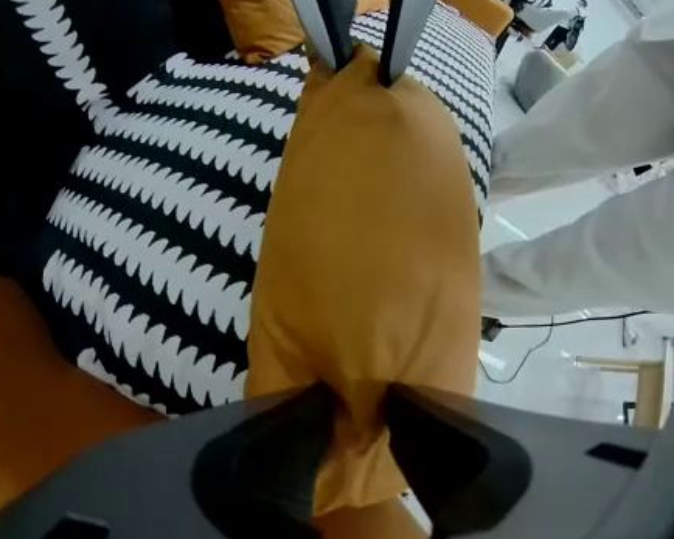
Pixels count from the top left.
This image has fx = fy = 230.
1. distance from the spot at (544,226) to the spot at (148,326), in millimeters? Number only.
1445
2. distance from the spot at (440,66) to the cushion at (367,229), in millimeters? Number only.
540
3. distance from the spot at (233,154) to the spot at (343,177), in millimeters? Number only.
182
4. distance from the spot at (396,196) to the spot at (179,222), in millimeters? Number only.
204
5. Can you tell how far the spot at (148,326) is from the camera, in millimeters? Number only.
174
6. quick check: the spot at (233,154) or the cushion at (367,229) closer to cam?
cushion at (367,229)
